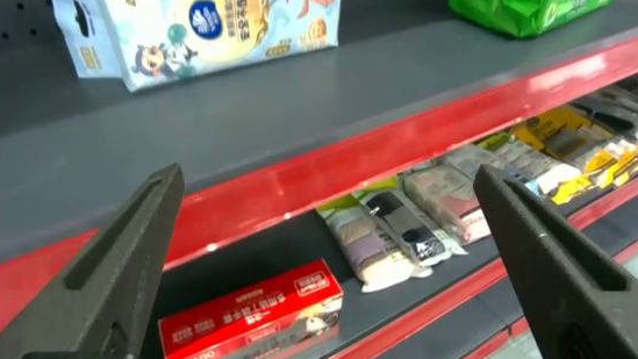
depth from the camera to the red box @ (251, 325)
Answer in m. Somewhere near 0.492 m.
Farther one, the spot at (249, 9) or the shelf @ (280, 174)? The farther one is the spot at (249, 9).
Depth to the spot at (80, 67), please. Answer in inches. Depth: 13.8 in.
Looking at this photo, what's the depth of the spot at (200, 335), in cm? The depth is 48.4 cm.
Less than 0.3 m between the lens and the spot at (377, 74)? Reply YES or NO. NO
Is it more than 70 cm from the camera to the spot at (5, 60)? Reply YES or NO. NO
